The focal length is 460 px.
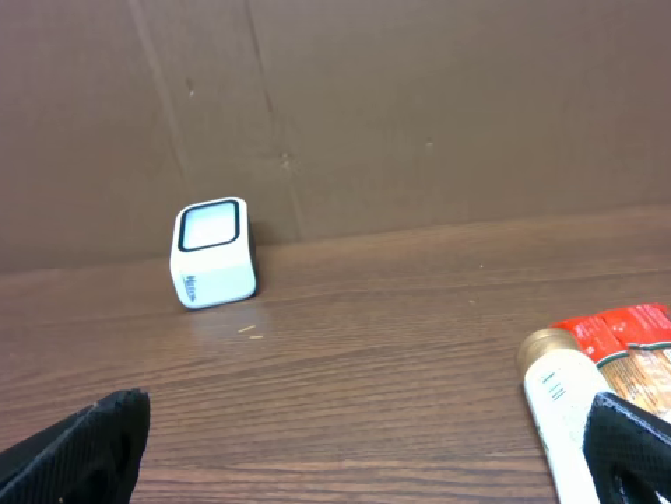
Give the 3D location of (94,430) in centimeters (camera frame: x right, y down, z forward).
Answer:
(-4.1, 3.1, 8.0)

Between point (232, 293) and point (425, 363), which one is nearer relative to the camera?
point (425, 363)

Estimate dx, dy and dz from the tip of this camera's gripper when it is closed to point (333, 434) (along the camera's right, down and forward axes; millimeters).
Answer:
(-7, 98, 235)

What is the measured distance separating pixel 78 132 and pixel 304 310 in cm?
42.1

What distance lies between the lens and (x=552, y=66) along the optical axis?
51.6cm

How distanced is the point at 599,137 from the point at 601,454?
565 millimetres

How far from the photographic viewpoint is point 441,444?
0.996 feet

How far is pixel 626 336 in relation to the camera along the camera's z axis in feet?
1.00

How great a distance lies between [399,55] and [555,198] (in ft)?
0.91

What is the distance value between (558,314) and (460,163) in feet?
0.83

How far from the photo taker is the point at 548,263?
485mm

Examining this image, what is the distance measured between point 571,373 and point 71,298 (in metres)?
0.61

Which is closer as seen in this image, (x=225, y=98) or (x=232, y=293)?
(x=232, y=293)

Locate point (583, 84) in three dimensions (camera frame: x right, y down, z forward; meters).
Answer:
(0.296, -0.199, 0.519)

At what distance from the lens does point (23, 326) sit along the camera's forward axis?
581 mm

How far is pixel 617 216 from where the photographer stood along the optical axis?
553 mm

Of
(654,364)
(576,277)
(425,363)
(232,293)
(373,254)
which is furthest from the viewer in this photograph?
(373,254)

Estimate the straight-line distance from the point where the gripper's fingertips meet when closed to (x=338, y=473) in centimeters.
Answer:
23.4

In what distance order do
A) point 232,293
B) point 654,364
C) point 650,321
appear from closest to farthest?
point 654,364 < point 650,321 < point 232,293

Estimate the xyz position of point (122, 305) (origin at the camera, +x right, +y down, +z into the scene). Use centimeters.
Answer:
(-26.5, 6.7, 58.3)

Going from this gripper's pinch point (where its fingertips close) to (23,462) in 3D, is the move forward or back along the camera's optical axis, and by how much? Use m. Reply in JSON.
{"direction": "back", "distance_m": 0.028}

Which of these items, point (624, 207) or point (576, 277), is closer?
point (576, 277)

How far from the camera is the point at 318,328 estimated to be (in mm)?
457

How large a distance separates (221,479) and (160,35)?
1.681 ft

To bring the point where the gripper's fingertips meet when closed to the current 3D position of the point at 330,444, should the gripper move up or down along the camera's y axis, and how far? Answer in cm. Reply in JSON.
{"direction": "down", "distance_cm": 10.2}

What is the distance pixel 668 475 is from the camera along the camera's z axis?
0.218ft

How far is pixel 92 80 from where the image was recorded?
0.61m
